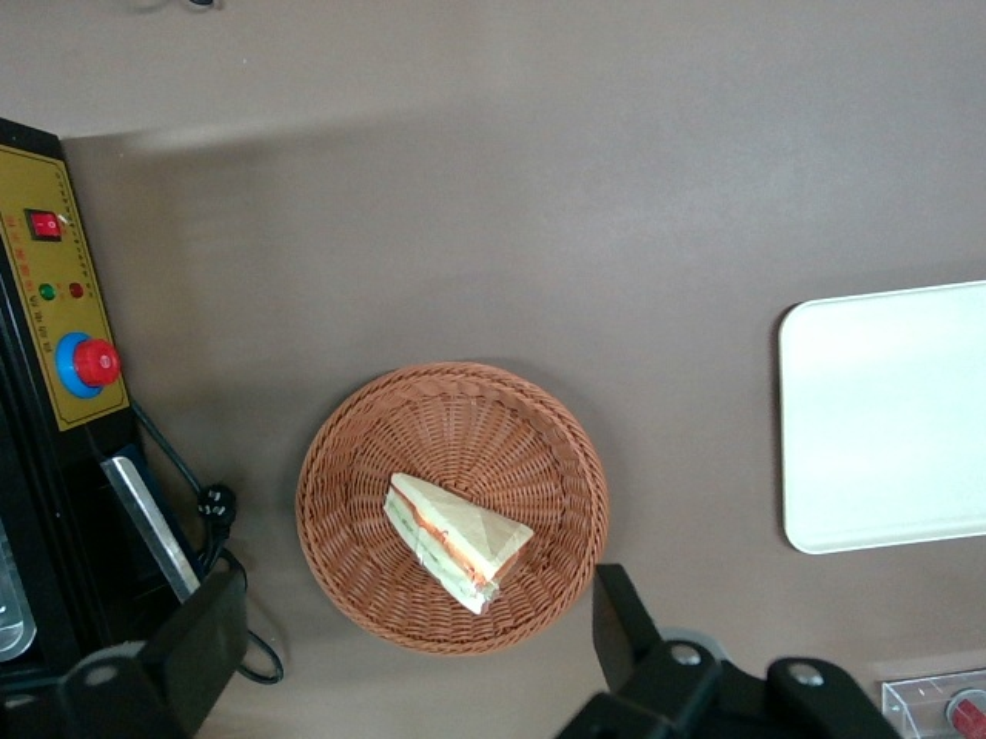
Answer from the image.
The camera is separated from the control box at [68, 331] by 50.8 cm.
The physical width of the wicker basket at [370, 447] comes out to 29.4 cm.
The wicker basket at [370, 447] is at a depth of 59.6 cm.
